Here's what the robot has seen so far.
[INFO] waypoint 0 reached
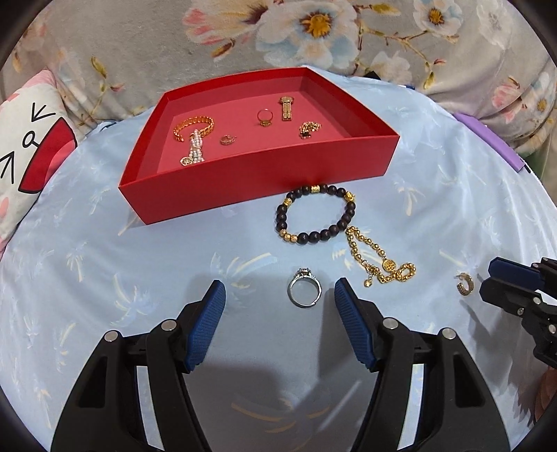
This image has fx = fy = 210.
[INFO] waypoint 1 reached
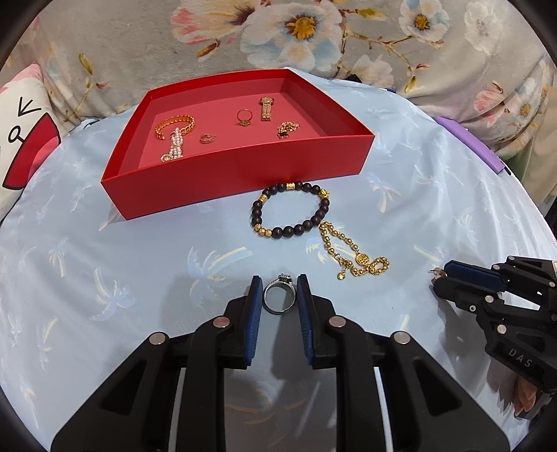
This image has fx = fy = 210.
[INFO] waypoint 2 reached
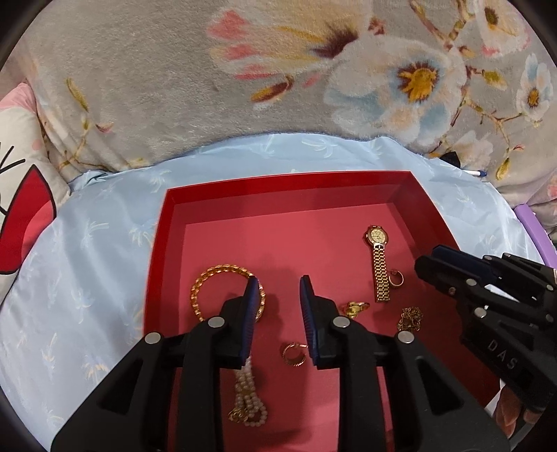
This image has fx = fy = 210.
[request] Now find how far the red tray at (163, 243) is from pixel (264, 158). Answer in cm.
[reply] 17.4cm
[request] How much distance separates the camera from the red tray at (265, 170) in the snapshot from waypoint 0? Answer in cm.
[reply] 15.7cm
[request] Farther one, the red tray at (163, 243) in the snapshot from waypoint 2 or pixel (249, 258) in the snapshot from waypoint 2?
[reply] pixel (249, 258) in the snapshot from waypoint 2
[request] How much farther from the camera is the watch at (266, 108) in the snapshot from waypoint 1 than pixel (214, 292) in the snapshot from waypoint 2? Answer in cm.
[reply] 11.8cm
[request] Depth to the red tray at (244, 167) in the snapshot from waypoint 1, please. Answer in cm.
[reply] 16.1cm
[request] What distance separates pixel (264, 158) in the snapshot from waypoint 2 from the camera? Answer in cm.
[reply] 27.1cm
